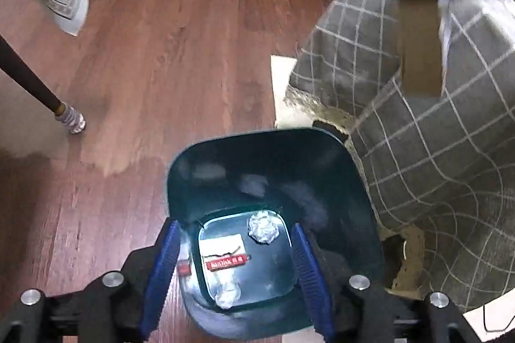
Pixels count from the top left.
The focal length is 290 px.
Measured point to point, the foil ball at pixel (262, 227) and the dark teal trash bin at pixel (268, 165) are 17.3 centimeters apart.
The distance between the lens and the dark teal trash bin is 43.1 centimeters.
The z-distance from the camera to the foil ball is 54.8 centimeters.
